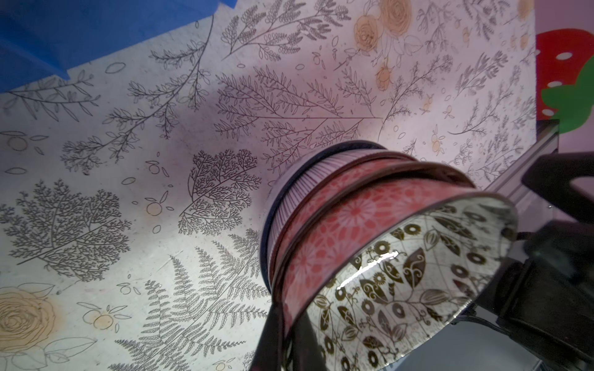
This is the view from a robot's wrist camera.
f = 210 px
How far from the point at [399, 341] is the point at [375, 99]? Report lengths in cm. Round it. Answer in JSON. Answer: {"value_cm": 19}
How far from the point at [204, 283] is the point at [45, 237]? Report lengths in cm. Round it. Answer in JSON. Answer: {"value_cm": 10}
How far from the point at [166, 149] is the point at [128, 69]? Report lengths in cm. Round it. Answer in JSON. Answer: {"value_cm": 5}
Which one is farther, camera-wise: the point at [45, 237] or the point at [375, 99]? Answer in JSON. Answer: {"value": "point at [375, 99]"}
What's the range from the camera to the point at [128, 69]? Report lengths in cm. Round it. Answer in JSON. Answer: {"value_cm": 13}
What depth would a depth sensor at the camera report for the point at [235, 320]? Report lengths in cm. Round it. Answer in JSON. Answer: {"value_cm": 18}
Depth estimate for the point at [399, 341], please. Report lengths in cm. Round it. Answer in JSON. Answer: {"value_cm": 14}
